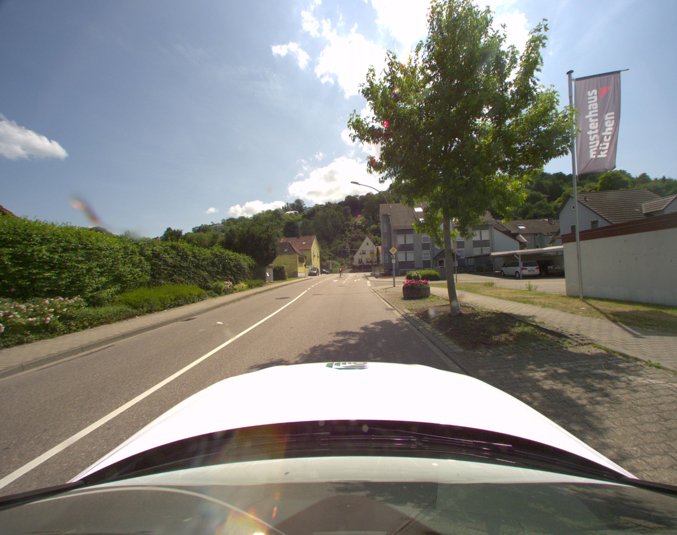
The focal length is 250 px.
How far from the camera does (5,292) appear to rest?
21.0 feet

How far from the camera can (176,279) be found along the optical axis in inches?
519

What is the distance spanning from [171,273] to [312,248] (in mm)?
47446

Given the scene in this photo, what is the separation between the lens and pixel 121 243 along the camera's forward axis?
32.7 feet

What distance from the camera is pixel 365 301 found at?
436 inches

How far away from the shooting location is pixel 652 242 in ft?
22.1

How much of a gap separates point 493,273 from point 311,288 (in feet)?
80.6

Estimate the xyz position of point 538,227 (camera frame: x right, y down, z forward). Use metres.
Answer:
(41.23, -7.97, 53.53)

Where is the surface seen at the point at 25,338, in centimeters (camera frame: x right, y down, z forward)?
(-731, 166, 582)

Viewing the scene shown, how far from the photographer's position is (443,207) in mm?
6440

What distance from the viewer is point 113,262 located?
9.24 m

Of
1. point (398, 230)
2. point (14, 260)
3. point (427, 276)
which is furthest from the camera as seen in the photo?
point (398, 230)

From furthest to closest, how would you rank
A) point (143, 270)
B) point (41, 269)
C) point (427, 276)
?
point (427, 276) > point (143, 270) > point (41, 269)

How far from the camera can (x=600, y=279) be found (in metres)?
8.19

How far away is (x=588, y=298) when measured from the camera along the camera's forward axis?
7833 millimetres

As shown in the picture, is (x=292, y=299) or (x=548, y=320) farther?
(x=292, y=299)

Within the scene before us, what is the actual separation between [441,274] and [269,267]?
18730mm

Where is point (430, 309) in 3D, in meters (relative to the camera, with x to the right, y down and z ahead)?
(2.85, 1.40, 8.32)

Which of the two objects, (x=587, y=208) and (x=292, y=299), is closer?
(x=292, y=299)

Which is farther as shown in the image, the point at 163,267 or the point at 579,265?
the point at 163,267

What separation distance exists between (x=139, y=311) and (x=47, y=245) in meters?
3.03

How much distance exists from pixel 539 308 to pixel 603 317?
1.47 m

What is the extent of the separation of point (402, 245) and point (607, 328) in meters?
35.3
